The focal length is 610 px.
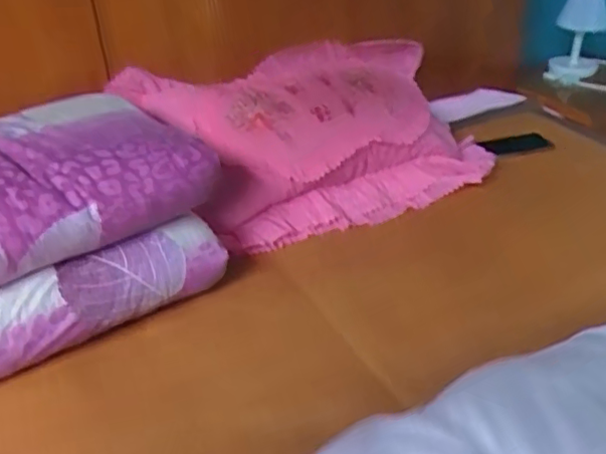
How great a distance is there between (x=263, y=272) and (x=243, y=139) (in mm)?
254

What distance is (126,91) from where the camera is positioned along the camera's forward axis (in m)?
1.127

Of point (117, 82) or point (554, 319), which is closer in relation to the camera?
point (554, 319)

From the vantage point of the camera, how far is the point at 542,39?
5.333 ft

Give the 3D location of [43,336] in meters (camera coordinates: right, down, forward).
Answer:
(-0.310, 0.131, 0.727)

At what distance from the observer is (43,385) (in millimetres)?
730

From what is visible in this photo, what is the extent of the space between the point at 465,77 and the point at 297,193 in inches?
27.51

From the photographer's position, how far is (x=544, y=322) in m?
0.930

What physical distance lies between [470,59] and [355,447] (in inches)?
47.12

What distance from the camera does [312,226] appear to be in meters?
1.039

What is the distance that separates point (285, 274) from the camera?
2.838 ft

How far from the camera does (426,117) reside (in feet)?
3.813

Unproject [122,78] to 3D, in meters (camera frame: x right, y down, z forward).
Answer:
(-0.322, -0.264, 1.083)

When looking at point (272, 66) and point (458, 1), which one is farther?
point (458, 1)

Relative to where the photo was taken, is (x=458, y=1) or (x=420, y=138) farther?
(x=458, y=1)

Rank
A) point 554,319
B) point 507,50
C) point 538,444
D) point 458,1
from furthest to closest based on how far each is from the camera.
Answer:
point 507,50 → point 458,1 → point 554,319 → point 538,444

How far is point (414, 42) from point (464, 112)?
0.763 ft

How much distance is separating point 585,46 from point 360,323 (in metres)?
1.317

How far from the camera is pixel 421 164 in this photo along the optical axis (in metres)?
1.126

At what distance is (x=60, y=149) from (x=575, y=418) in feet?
2.141

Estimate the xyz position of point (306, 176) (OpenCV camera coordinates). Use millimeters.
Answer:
(5, -85, 1021)

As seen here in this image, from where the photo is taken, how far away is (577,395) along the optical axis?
47.7cm

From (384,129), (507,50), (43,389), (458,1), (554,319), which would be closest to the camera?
(43,389)
